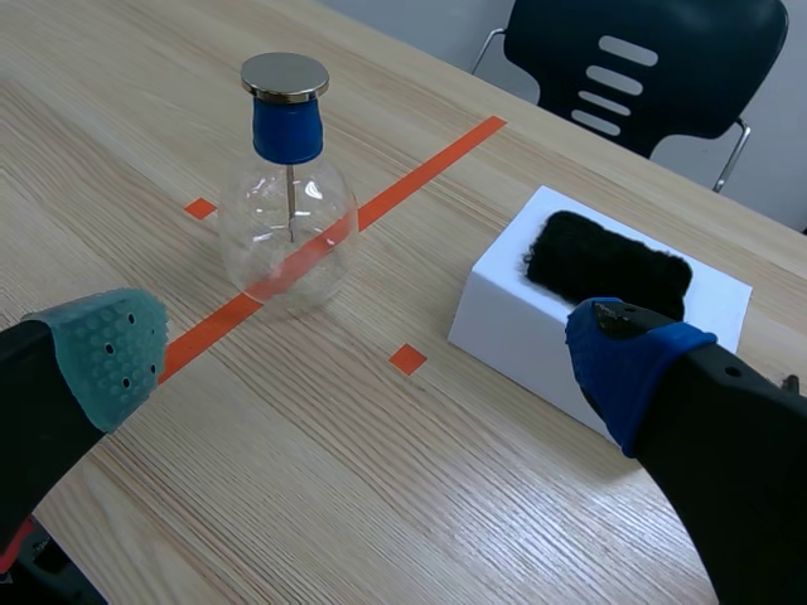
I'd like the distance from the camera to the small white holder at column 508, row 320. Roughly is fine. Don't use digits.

Thirty centimetres

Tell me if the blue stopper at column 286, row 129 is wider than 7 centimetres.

No

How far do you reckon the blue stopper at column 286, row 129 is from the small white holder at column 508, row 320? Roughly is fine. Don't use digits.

Seventeen centimetres

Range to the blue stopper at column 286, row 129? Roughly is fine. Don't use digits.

Twenty-seven centimetres

